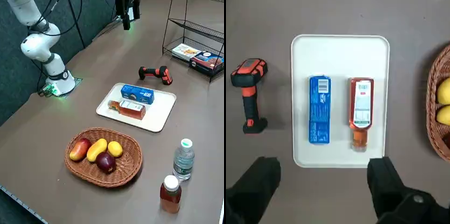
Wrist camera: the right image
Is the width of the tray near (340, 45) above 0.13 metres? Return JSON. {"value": true}
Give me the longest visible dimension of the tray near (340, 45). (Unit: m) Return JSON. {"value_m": 0.38}
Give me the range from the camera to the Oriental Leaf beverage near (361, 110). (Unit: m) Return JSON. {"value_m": 0.53}
